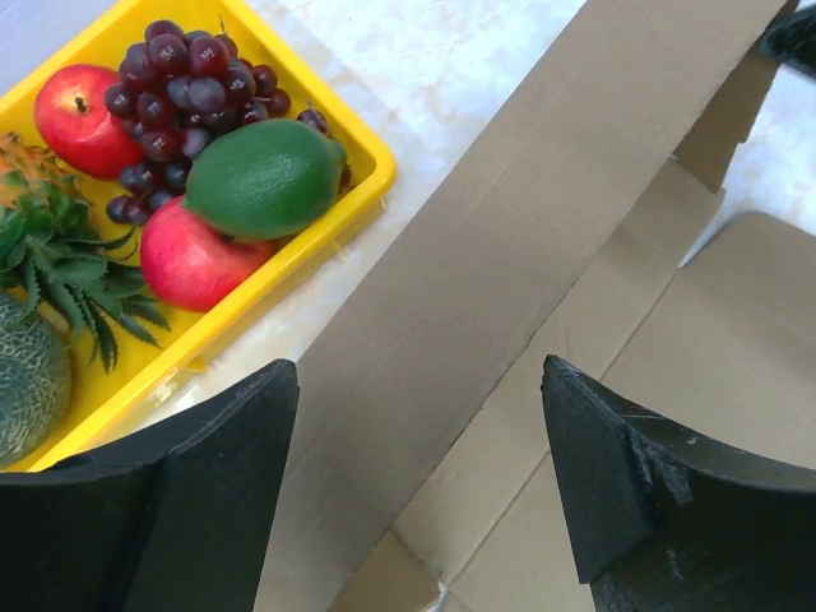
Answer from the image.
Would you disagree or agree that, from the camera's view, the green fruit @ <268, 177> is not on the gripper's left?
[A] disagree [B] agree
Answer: A
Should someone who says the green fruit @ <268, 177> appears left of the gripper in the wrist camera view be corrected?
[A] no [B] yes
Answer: A
